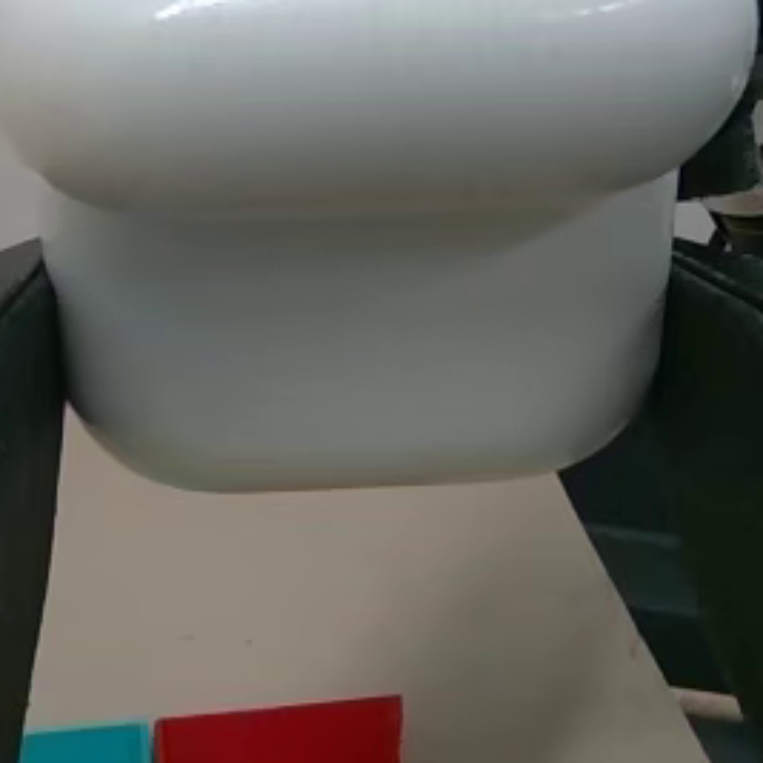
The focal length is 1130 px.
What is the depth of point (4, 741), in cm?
7.2
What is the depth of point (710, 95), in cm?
7.4
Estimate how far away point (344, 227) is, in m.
0.084
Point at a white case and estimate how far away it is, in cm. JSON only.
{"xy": [367, 101], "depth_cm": 7.2}
